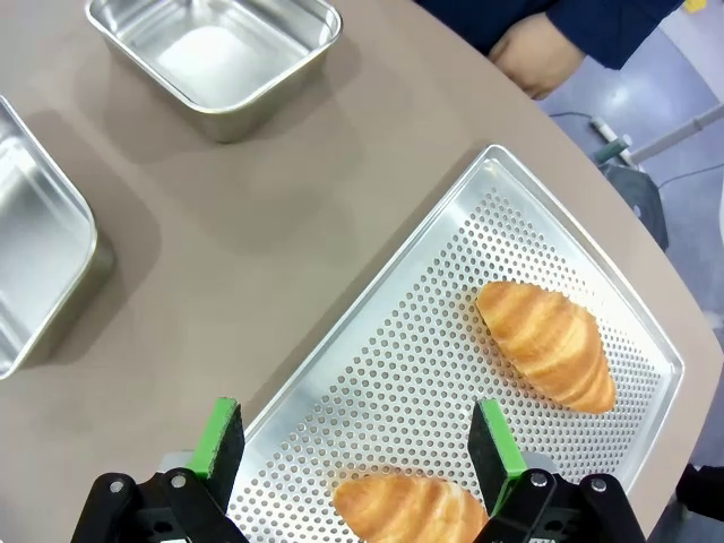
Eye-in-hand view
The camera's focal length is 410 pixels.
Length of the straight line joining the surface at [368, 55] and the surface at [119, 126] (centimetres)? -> 20.6 centimetres
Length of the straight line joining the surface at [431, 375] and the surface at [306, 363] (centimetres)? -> 8.8 centimetres
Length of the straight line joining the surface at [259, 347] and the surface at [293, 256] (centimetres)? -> 6.4 centimetres
